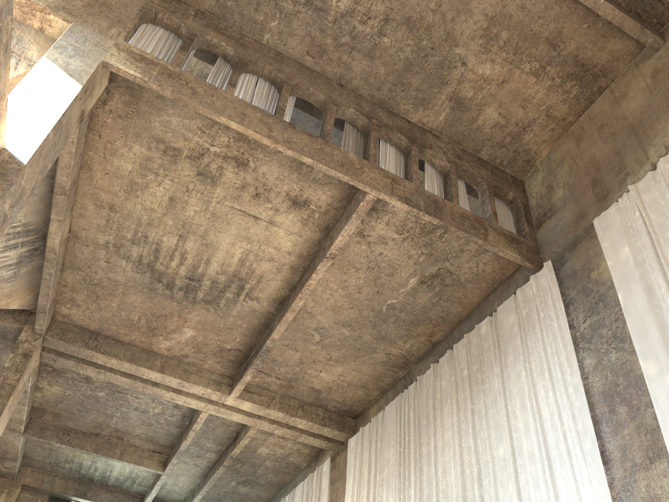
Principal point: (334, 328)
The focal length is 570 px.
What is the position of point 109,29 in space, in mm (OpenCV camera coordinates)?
(-3370, -4484, 8598)

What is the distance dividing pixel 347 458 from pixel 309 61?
9529 mm

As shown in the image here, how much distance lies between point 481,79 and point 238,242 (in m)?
5.52

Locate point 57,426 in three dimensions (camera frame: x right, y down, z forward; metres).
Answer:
(-8.46, 2.99, 17.56)

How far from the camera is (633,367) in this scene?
7879mm

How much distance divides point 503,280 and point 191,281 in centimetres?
648

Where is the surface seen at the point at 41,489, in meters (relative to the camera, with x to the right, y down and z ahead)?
(-10.16, 5.59, 19.90)

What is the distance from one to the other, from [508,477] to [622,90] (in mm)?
7118

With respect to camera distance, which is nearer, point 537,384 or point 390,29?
point 537,384

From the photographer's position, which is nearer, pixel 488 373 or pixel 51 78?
pixel 51 78

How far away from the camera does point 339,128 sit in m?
11.4

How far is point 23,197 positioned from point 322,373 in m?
8.75

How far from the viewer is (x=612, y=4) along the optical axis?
9.35 meters

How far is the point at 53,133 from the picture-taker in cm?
702

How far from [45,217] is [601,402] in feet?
33.9

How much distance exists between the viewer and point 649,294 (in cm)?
786

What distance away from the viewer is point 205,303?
12764 mm

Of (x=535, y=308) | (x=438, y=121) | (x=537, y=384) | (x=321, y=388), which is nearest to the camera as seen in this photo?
(x=537, y=384)

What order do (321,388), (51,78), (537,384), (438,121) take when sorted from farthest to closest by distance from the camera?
(321,388) → (438,121) → (537,384) → (51,78)

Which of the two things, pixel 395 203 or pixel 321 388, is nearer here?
pixel 395 203

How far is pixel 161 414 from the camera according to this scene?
54.4 feet

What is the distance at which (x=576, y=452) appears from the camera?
8042 mm

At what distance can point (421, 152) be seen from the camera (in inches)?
439
